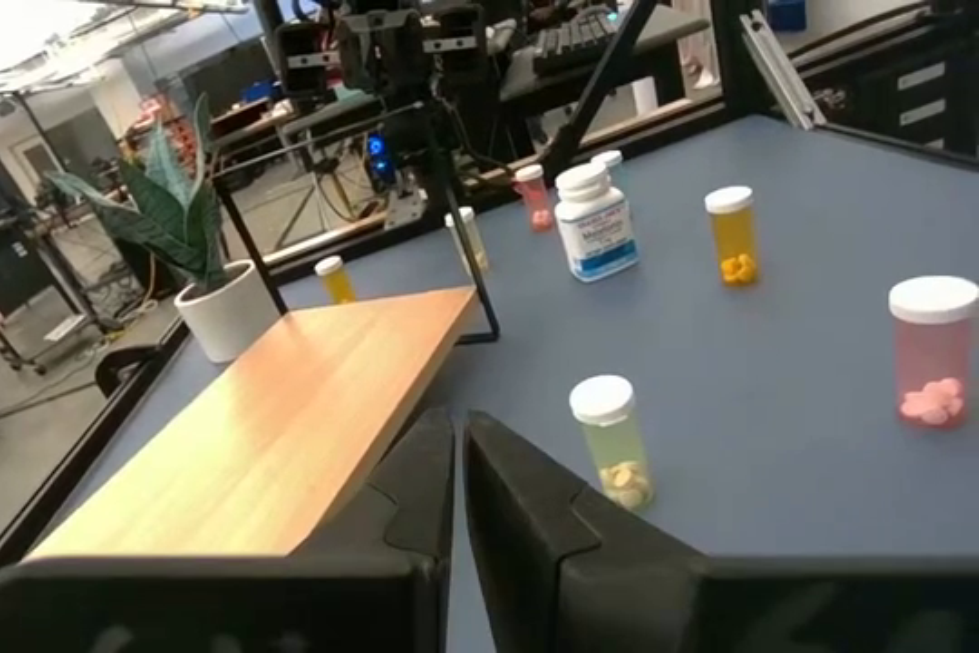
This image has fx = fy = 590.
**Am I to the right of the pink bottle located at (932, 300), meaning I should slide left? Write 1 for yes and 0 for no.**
0

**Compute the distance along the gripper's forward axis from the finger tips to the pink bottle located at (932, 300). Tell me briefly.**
0.170 m or so.

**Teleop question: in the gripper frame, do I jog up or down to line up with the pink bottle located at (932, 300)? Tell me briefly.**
The gripper should go down.

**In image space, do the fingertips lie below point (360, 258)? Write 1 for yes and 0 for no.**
1.

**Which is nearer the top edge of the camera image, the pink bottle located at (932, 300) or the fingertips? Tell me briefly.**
The pink bottle located at (932, 300) is nearer the top of the camera image than the fingertips.

